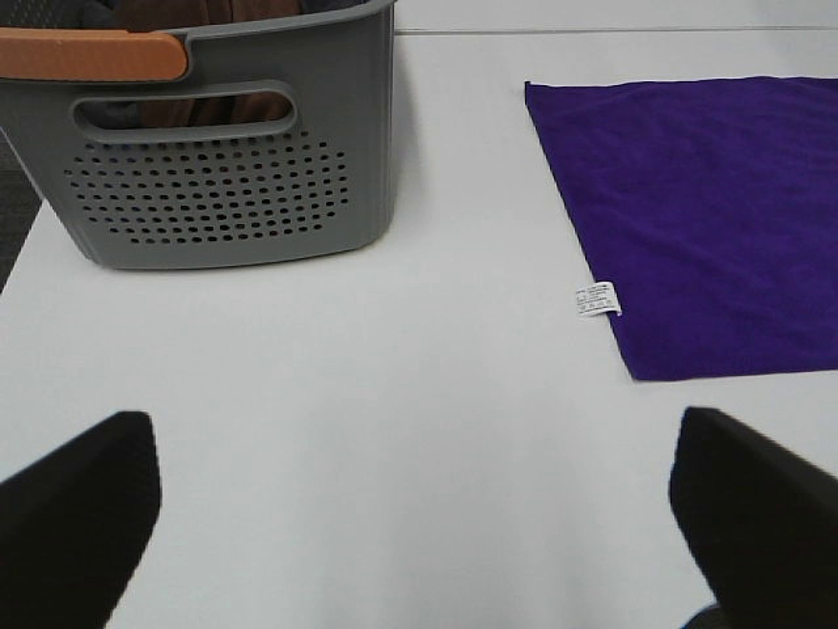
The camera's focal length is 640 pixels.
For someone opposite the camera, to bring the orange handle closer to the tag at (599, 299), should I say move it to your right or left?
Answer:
left
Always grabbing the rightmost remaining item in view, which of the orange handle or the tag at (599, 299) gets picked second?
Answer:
the orange handle
